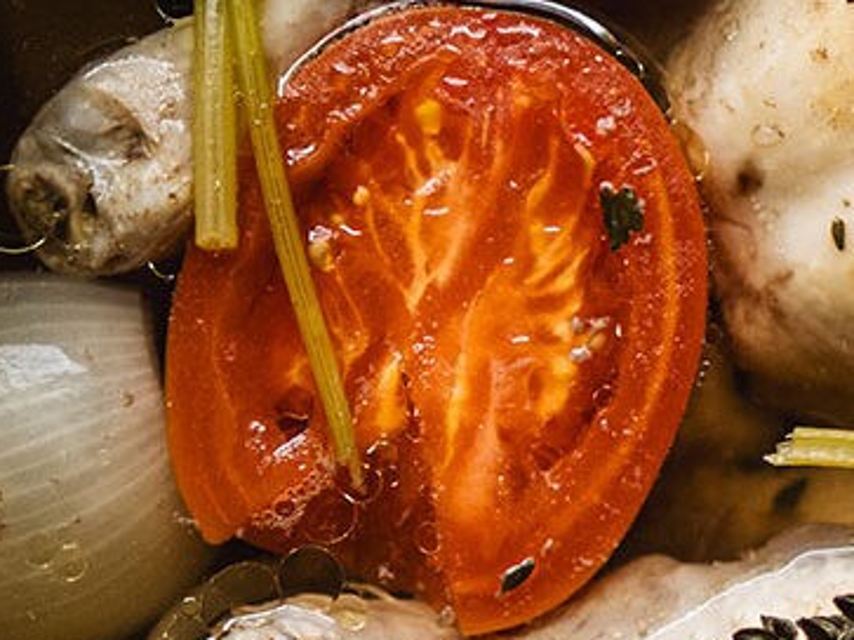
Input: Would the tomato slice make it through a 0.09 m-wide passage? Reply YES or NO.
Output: YES
